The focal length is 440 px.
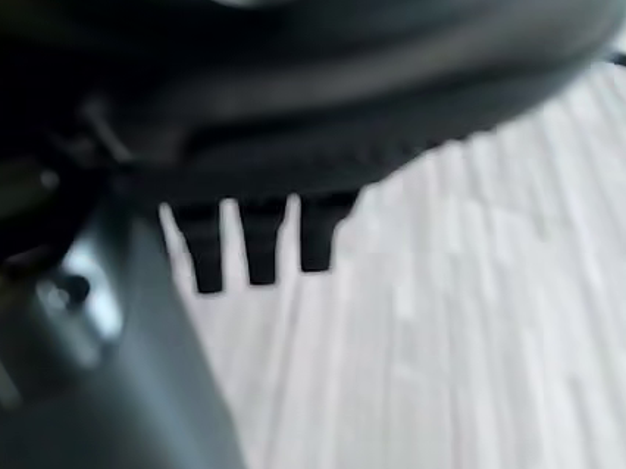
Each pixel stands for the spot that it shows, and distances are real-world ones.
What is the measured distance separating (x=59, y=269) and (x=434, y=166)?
2.969 feet

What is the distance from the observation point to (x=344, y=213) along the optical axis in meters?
0.126

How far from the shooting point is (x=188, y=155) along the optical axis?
0.179ft

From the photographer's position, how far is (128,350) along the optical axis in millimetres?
57

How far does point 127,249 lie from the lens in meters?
0.059

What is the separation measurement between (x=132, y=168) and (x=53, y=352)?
2.5 centimetres

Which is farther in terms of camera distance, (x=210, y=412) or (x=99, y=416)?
(x=210, y=412)

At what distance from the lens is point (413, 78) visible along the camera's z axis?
1.98 inches

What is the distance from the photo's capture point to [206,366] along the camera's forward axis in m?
0.085

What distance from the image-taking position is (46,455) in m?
0.054

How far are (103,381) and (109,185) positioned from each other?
2.6 cm

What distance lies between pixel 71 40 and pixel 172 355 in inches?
1.82

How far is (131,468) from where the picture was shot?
5.8 cm

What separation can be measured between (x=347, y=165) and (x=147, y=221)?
0.032 m

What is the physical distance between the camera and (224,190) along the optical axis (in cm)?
6.6

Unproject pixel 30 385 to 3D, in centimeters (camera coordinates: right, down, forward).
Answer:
(-3.4, 1.8, 4.9)

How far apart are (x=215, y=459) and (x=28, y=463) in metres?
0.028

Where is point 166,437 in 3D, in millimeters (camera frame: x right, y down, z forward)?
(-21, 29, 61)

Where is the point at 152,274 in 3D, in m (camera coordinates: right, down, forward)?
(-0.025, 0.006, 0.066)

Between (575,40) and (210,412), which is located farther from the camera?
(210,412)

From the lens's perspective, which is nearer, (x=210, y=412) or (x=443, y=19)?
(x=443, y=19)
